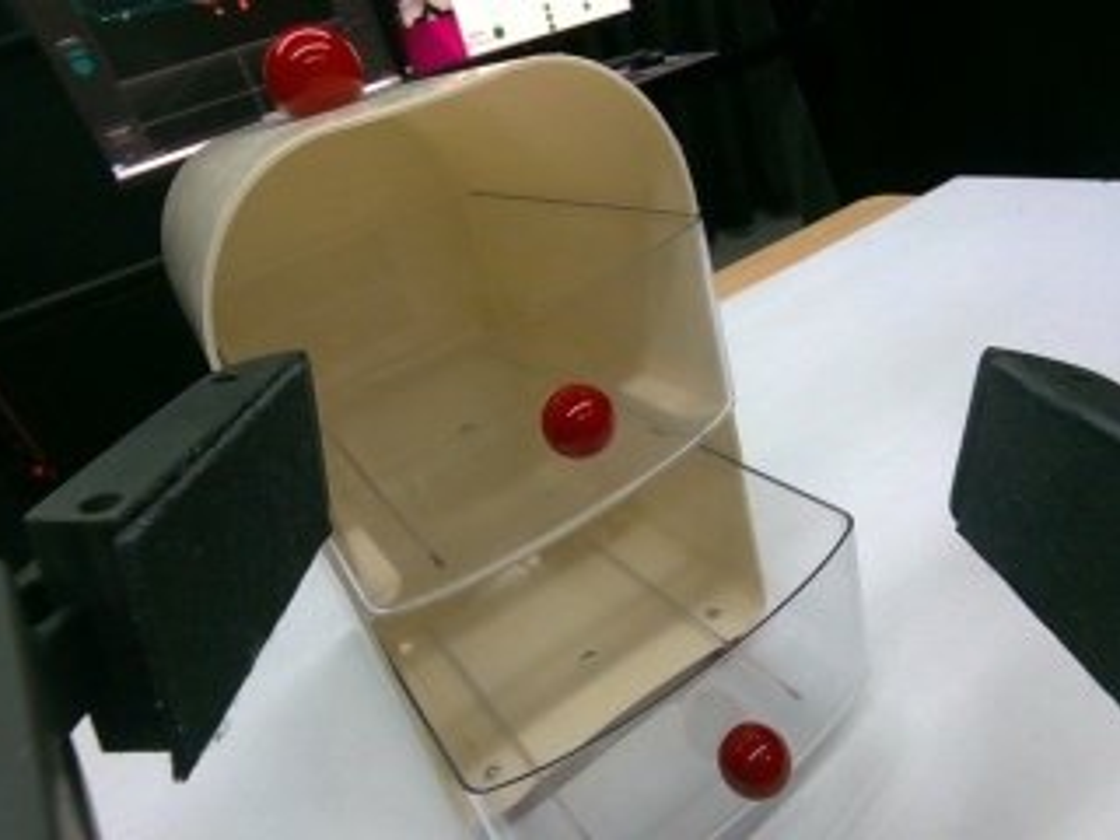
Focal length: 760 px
For this image, determine the depth of the red knob located at (579, 421). Tell me briefly. -> Depth: 0.170 m.
Not the length, the width: how wide is the red knob located at (579, 421)? Tell me briefly. -> Best guess: 0.016 m.
Say the depth of the monitor located at (180, 61). Tell me briefly. -> Around 1.435 m.
